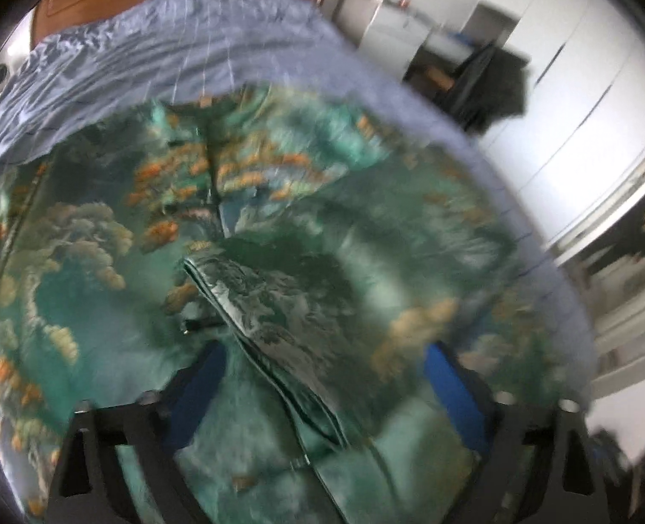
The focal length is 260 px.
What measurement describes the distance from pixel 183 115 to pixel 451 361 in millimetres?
329

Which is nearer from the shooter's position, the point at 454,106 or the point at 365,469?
the point at 365,469

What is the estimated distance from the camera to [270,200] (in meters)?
0.212

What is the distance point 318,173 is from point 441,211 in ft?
0.413

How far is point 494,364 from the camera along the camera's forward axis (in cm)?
17.0

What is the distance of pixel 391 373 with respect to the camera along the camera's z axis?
154 mm

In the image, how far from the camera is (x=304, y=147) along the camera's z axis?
10.18 inches

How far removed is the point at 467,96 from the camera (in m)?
1.313

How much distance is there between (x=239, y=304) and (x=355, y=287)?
81 millimetres

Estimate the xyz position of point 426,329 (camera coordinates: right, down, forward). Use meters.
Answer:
(0.076, 0.049, 0.177)

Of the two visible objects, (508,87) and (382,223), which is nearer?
(382,223)

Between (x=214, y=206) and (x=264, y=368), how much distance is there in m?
0.134

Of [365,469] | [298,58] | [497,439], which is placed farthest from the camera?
[298,58]

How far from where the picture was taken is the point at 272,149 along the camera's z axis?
24.9 centimetres

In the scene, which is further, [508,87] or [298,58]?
[508,87]

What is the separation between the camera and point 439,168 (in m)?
0.274

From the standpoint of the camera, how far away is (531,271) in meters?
0.311

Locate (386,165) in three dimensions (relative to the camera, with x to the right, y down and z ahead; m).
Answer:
(0.068, -0.102, 0.261)

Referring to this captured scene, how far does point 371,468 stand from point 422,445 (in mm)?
38

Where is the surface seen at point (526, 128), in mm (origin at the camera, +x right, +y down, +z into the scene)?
(1525, -1029, 1342)

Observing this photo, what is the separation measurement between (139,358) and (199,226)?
0.351 feet

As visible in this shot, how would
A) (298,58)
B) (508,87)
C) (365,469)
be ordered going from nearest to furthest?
(365,469), (298,58), (508,87)

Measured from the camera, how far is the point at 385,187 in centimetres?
23.7
